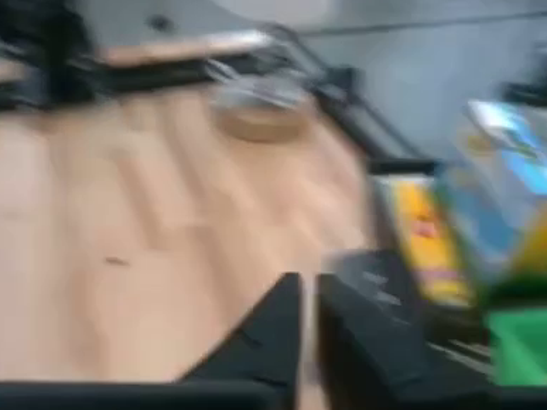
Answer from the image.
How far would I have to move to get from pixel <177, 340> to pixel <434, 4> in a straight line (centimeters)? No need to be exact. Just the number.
397
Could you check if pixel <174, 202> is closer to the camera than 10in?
No.
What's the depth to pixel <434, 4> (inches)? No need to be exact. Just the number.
146
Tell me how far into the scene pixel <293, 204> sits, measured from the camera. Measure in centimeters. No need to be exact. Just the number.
56
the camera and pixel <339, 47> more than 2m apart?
Yes.
